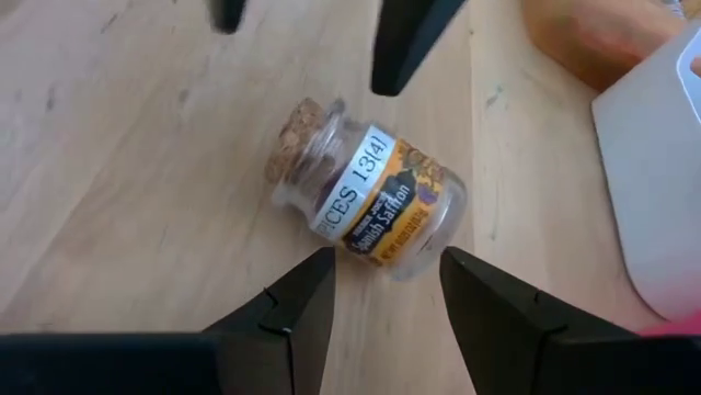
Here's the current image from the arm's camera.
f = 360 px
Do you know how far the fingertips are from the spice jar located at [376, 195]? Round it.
0.02 metres
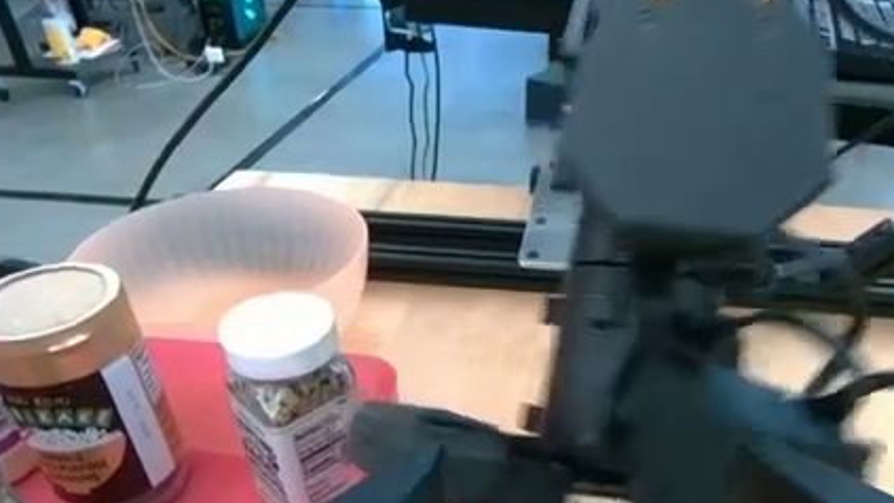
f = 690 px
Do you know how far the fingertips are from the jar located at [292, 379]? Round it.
0.18 metres
